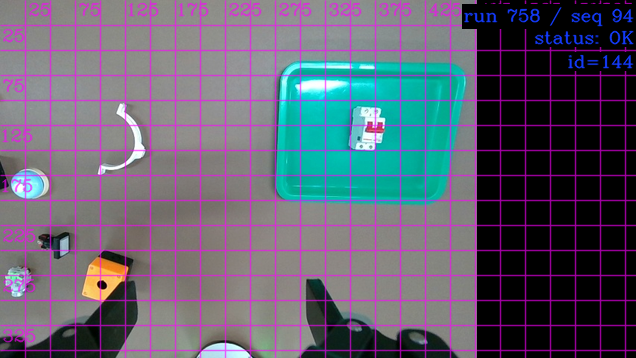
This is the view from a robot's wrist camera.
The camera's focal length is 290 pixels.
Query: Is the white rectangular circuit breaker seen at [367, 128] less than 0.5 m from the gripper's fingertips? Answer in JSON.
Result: {"result": true}
